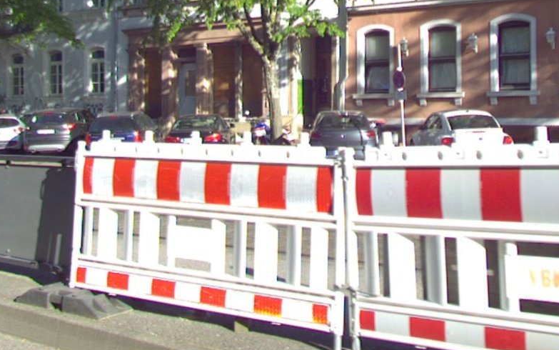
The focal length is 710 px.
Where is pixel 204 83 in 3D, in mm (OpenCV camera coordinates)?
(-2855, -3437, 27200)

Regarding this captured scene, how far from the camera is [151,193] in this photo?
1320 centimetres

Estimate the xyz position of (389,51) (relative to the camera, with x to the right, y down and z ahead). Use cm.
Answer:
(360, -393, 2285)

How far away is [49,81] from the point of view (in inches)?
1278

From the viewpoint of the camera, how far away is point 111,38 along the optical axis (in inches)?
1177

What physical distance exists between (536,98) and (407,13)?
4887 millimetres

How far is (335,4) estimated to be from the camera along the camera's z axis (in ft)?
78.3

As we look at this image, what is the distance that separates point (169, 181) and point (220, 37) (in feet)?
37.7

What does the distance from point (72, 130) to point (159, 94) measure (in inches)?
236

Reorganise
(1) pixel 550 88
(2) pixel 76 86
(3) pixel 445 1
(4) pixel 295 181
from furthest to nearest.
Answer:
(2) pixel 76 86 > (3) pixel 445 1 > (1) pixel 550 88 > (4) pixel 295 181

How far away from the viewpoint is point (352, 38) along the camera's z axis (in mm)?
23634

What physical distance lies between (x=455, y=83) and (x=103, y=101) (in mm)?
15495

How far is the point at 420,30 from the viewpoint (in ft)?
72.8

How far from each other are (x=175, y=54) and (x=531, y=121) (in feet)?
46.7

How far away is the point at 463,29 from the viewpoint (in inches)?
842

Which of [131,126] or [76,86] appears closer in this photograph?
[131,126]

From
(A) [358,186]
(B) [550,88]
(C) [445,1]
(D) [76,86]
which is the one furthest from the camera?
(D) [76,86]

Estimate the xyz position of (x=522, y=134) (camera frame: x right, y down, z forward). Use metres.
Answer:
(7.15, -1.15, 20.69)

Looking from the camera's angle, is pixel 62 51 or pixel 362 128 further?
pixel 62 51

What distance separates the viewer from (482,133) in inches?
629

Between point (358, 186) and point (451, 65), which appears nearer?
point (358, 186)

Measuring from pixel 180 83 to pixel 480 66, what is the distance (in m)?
12.5

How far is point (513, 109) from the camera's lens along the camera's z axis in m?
20.8
